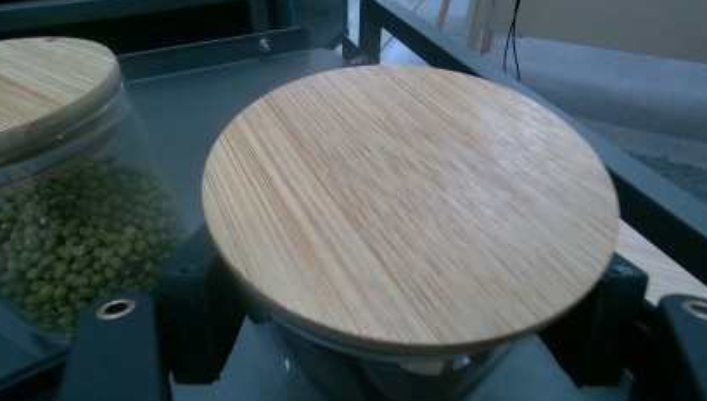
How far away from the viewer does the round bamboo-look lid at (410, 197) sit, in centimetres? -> About 5.1 centimetres from the camera.
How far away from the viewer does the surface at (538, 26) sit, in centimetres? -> About 129.3 centimetres from the camera.
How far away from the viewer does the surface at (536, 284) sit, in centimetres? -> About 4.3 centimetres from the camera.
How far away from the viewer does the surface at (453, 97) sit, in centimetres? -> About 6.6 centimetres from the camera.
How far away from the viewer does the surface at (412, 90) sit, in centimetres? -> About 6.8 centimetres from the camera.
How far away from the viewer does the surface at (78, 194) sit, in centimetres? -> About 9.2 centimetres from the camera.
